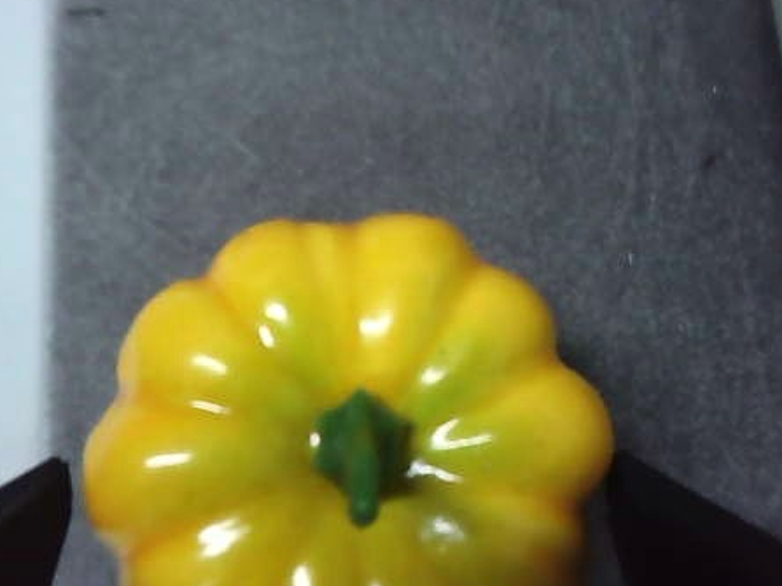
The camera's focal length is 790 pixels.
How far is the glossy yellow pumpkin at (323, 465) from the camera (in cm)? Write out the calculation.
True size ≈ 7.4 cm
Opposite edges: (84, 465), (607, 465)
Apparent size = 607 - 84 = 523 px
Distance = focal length × true size / apparent size = 790 × 7.4 / 523 = 11.2 cm
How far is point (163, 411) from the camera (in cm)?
11.0
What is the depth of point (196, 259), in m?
0.169
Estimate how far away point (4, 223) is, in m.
0.173
